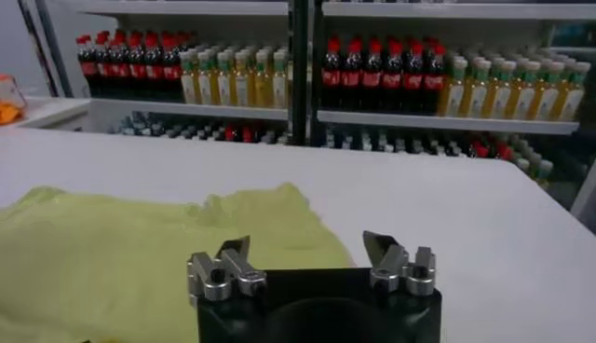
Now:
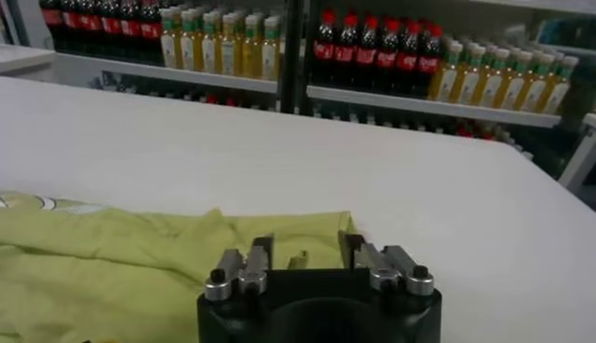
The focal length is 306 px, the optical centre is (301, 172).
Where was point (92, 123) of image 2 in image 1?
[121, 169]
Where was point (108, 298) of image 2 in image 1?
[131, 329]
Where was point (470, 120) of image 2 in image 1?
[484, 132]
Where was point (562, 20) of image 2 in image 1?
[573, 25]
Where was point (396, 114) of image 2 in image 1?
[408, 131]
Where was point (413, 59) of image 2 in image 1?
[419, 78]
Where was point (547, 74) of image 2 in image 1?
[558, 81]
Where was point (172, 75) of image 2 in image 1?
[193, 111]
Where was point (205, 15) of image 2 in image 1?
[219, 54]
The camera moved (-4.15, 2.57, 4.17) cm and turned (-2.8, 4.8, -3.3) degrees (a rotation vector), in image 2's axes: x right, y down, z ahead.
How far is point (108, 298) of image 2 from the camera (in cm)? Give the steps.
Same point in image 1: (131, 329)
Lens distortion: small
With the camera's turn undone = (131, 329) rotated by (2.8, -4.8, 3.3) degrees = (91, 307)
Shift in x = 91 - 108 = -17 px
Pixels from centre = 91 - 301 = -210 px
Depth = (focal length · move right - pixels from centre · move ahead) / shift = (306 · (-4.15) - (-210) · 4.17) / (-17) = (-1269.9 - (-875.7)) / (-17) = -394.2 / (-17) = 23.2 cm
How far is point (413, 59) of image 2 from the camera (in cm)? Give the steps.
Same point in image 1: (419, 78)
Lens distortion: small
With the camera's turn undone = (419, 78) rotated by (2.8, -4.8, 3.3) degrees = (397, 71)
Shift in x = 397 - 413 = -16 px
Pixels from centre = 397 - 301 = 96 px
Depth = (focal length · move right - pixels from centre · move ahead) / shift = (306 · (-4.15) - 96 · 4.17) / (-16) = (-1269.9 - 400.32) / (-16) = -1670.22 / (-16) = 104.4 cm
